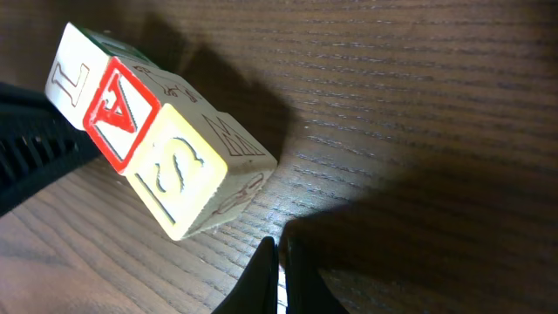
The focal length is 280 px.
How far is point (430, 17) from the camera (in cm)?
7.9
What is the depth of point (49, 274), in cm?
16.5
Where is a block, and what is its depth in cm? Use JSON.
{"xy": [202, 166], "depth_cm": 7.6}
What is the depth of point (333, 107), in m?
0.091
